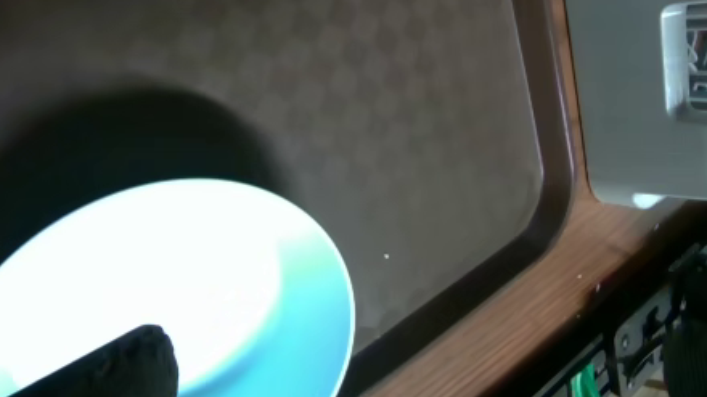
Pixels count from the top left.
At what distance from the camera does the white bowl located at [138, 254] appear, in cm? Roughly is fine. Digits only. 20
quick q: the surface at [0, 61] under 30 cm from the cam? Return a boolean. true
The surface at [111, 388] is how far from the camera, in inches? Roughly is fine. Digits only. 3
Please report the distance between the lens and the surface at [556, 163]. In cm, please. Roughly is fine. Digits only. 30
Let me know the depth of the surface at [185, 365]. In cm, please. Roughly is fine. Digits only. 22
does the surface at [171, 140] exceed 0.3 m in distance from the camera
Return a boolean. false
